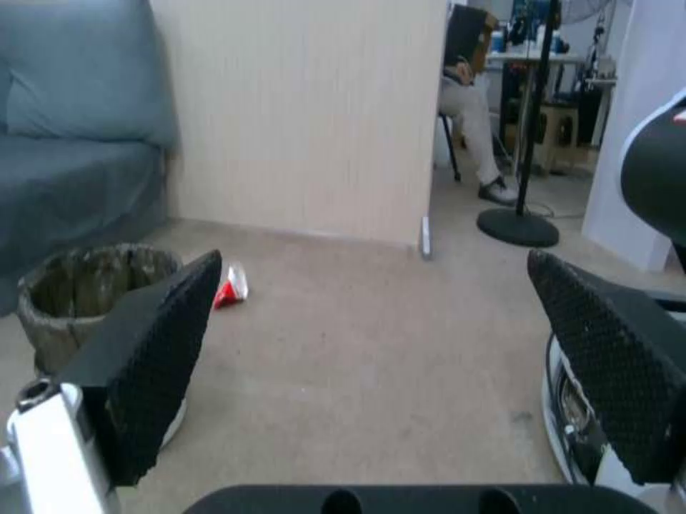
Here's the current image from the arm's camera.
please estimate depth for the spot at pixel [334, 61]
~142.7 cm
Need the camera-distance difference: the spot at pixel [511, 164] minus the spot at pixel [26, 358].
~241.3 cm
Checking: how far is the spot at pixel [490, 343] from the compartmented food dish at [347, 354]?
not in frame
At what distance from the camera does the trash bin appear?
~69.9 cm
